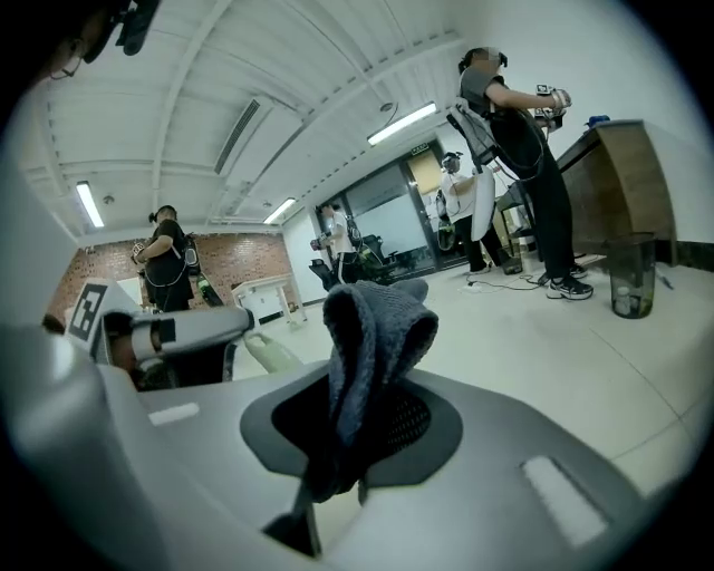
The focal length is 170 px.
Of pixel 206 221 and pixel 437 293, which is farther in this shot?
pixel 206 221

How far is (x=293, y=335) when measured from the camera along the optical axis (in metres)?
1.779

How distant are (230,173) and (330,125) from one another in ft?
6.050

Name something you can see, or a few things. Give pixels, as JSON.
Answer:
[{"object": "folded cloth", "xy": [373, 335]}, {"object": "brush", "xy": [268, 355]}]

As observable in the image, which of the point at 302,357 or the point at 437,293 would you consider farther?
the point at 437,293

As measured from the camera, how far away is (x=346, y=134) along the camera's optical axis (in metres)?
2.475

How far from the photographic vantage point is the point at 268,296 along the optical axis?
3808mm

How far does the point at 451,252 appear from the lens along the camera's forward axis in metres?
2.972

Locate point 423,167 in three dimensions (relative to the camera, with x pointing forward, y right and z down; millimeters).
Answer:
(2899, 1307, -2276)

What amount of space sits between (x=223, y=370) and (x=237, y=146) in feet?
9.882

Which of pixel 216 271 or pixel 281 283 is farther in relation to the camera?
pixel 216 271

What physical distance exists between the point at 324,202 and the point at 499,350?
485.4cm

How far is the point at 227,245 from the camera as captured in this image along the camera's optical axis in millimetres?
3547

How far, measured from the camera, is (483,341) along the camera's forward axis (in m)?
0.571

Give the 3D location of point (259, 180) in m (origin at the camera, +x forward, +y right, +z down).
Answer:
(2.593, -1.831, -1.871)

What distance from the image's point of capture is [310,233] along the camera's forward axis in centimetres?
433.7

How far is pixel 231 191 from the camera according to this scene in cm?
270.3

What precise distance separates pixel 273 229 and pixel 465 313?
5.257 m
